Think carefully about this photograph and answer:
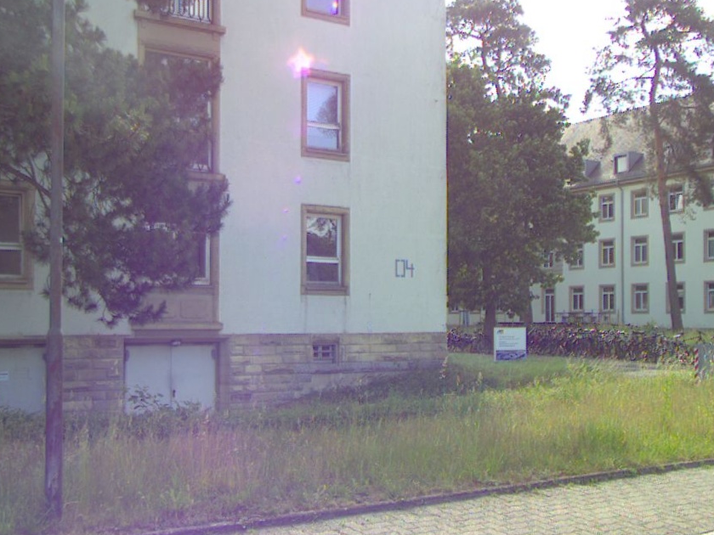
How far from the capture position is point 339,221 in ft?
73.6

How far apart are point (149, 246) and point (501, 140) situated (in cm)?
2821

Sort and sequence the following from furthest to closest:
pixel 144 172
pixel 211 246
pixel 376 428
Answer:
pixel 211 246
pixel 144 172
pixel 376 428

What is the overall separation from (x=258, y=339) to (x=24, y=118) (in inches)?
526

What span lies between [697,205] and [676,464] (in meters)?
58.8

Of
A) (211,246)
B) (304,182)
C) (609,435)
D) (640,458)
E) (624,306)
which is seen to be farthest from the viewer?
(624,306)

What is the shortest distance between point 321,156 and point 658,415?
45.1 feet

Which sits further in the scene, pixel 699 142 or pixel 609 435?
pixel 699 142

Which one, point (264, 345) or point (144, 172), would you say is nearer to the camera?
point (144, 172)

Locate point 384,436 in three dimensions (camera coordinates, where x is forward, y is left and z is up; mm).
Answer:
(8361, -258, -1623)

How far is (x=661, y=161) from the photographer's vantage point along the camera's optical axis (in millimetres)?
52711

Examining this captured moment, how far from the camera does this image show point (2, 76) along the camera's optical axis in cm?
782

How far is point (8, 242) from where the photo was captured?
57.6 feet

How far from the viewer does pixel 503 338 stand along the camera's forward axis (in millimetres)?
25902

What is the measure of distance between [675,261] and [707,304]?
12.5 feet

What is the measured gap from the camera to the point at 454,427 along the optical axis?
9.40 metres

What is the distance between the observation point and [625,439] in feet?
28.4

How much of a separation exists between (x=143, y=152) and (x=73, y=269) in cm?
177

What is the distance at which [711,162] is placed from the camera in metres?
50.9

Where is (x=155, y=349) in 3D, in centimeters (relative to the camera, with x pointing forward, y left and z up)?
(1959, 483, -188)

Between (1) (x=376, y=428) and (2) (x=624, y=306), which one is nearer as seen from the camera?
(1) (x=376, y=428)

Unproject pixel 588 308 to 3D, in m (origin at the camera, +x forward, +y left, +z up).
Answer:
(70.02, -18.50, -3.26)

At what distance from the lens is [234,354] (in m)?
20.4
